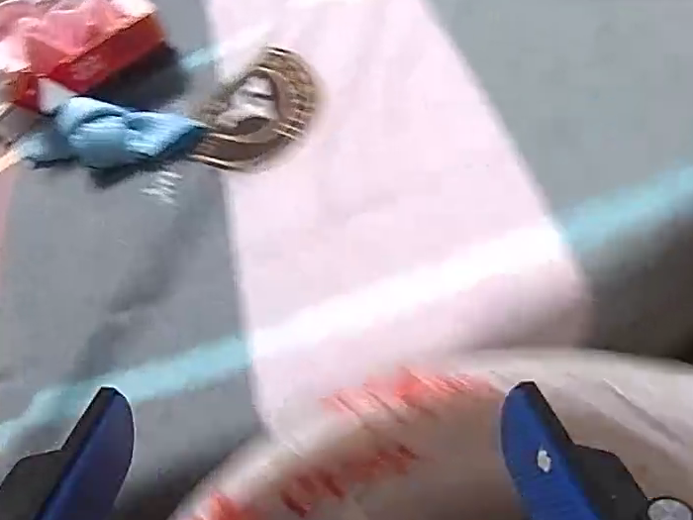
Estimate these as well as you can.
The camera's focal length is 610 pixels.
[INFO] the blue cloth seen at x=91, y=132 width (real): 35 mm
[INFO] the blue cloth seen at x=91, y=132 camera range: 314 mm
